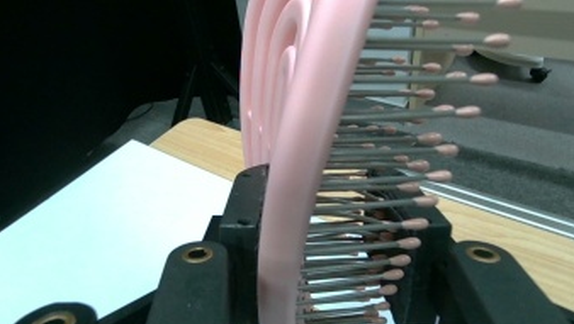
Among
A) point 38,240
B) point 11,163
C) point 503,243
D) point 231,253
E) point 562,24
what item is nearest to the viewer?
point 231,253

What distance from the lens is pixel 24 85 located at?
1111 mm

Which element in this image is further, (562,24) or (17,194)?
(17,194)

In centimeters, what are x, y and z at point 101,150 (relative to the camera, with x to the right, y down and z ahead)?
(-80.5, -5.1, 159.7)

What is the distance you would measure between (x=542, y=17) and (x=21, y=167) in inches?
65.72

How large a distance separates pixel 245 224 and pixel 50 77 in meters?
1.35

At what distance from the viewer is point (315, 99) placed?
0.169ft

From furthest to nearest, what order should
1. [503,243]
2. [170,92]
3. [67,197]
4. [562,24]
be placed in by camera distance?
[170,92], [562,24], [67,197], [503,243]

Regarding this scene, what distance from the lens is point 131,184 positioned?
42.4 cm

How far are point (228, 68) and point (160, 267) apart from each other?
1.25m

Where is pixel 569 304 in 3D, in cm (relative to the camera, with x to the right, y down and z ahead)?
(21.7, 10.9, 27.7)

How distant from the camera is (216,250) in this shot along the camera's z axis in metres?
0.07

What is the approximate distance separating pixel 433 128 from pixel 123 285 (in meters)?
1.37

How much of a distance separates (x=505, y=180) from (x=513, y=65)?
73.0 centimetres

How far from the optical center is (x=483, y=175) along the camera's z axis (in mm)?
1236

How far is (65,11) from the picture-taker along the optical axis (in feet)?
3.72

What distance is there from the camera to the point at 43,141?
1.24 metres

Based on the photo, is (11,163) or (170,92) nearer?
(11,163)

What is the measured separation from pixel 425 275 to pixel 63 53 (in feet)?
4.51

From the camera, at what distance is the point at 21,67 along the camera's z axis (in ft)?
3.55

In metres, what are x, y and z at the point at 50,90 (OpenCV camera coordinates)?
(-0.761, -0.229, 1.186)

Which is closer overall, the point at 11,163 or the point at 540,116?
the point at 11,163

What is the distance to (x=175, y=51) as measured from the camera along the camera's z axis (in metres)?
1.60
